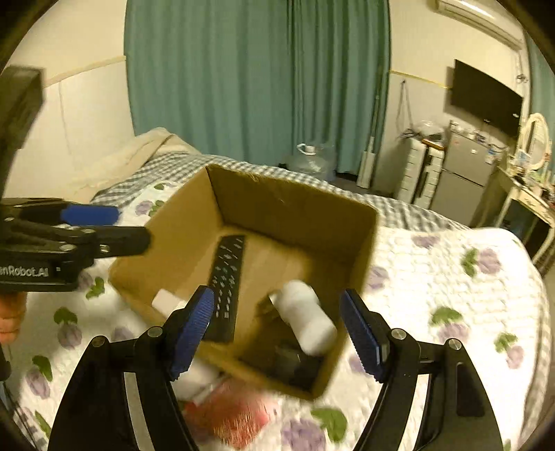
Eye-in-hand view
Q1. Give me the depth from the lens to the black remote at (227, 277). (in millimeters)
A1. 270mm.

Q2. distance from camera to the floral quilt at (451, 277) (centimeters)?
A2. 21.9cm.

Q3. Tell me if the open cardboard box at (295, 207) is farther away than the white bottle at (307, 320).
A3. Yes.

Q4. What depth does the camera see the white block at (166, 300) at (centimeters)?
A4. 20.2cm.

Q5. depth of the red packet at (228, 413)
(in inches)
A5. 5.5in.

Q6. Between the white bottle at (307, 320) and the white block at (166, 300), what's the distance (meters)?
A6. 0.150m.

